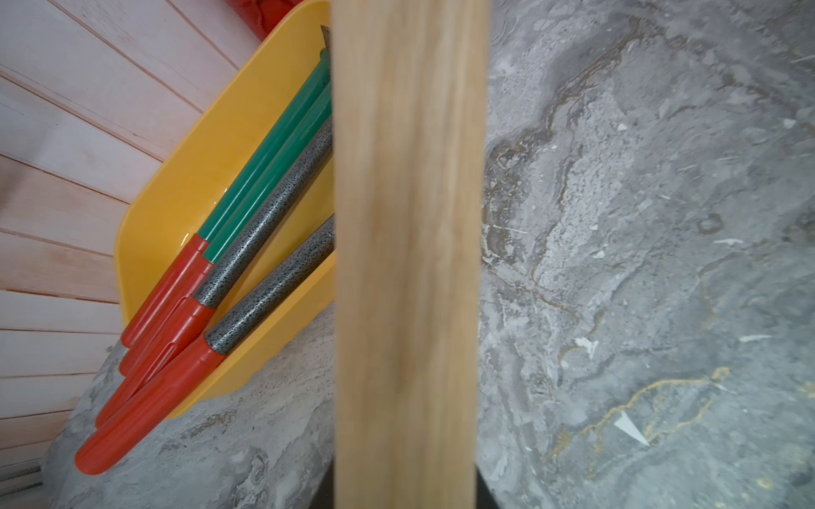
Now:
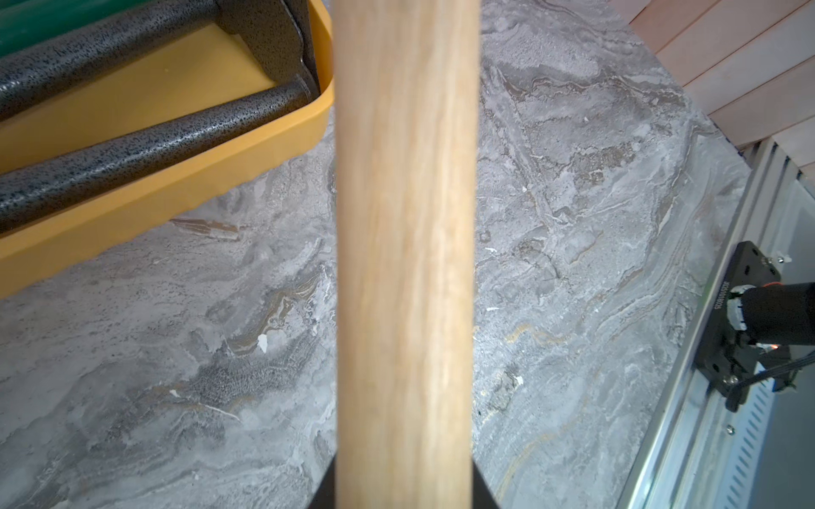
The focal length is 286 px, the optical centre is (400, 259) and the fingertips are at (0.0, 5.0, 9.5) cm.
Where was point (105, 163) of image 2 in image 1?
[300, 261]
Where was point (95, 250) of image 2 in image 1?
[310, 317]
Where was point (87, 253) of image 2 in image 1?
[306, 320]
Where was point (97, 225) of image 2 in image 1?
[303, 303]
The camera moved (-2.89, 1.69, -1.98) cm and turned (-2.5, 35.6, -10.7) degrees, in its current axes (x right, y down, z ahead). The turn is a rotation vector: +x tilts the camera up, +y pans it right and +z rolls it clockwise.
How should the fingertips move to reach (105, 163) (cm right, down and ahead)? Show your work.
In image 1: (300, 261)
Lens distortion: small
Without the rotation = (300, 261) rotated by (2.5, -35.6, 10.7) degrees = (-1, 190)
Shift in x = -1 - 105 = -106 px
Pixels from centre = -1 - 400 = -401 px
Depth = (focal length · move right - pixels from centre · move ahead) / shift = (286 · (-2.89) - (-401) · (-1.98)) / (-106) = (-826.54 - 793.98) / (-106) = -1620.52 / (-106) = 15.3 cm
Right of the camera ≈ -15.8 cm
Down from the camera ≈ -4.9 cm
From the fingertips = (right, down, depth) - fingertips = (-15.8, -4.9, 15.3) - (0.0, 5.0, 9.5) = (-15.8, -9.9, 5.8) cm
Between the fingers? no
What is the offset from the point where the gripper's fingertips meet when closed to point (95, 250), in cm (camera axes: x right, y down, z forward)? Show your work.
In image 1: (310, 317)
Lens distortion: small
Without the rotation = (310, 317) rotated by (2.5, -35.6, 10.7) degrees = (6, 283)
Shift in x = 6 - 95 = -89 px
Pixels from centre = 6 - 400 = -394 px
Depth = (focal length · move right - pixels from centre · move ahead) / shift = (286 · (-2.89) - (-394) · (-1.98)) / (-89) = (-826.54 - 780.12) / (-89) = -1606.66 / (-89) = 18.1 cm
Right of the camera = (x - centre x) · depth / focal length = (95 - 400) · 18.1 / 286 = -19.3 cm
Down from the camera = (y - centre y) · depth / focal length = (250 - 259) · 18.1 / 286 = -0.6 cm
From the fingertips = (right, down, depth) - fingertips = (-19.3, -0.6, 18.1) - (0.0, 5.0, 9.5) = (-19.3, -5.6, 8.6) cm
Between the fingers? no
